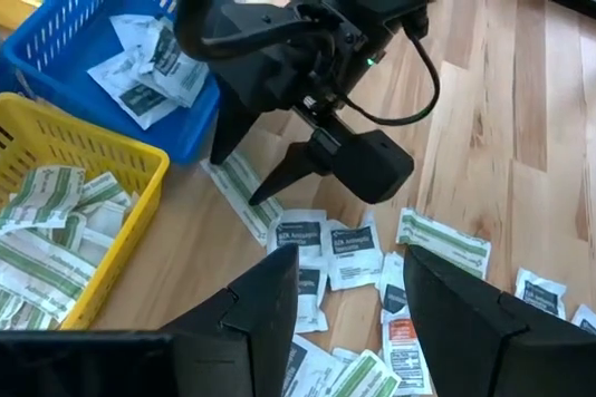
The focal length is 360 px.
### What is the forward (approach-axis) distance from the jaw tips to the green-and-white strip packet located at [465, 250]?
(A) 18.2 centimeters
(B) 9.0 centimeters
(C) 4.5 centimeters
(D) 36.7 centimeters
(A)

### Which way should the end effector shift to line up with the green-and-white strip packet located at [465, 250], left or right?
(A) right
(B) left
(A)

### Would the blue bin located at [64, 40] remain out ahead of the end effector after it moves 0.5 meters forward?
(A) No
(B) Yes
(A)

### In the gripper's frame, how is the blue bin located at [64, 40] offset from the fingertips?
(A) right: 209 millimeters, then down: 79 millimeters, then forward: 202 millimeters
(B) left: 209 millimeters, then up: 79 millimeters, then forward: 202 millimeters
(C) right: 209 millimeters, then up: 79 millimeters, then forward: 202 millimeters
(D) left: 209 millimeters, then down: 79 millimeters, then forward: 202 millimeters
(B)

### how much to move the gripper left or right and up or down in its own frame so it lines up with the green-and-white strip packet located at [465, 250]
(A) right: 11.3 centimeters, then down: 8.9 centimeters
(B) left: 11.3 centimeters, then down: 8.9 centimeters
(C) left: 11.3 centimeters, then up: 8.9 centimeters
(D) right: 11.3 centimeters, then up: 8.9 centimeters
(A)

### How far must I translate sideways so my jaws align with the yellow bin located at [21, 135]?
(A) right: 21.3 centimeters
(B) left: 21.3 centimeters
(B)

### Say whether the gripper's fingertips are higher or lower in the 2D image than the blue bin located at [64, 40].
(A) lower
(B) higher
(A)

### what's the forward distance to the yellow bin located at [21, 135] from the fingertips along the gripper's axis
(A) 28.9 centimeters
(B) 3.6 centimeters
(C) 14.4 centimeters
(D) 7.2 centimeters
(C)

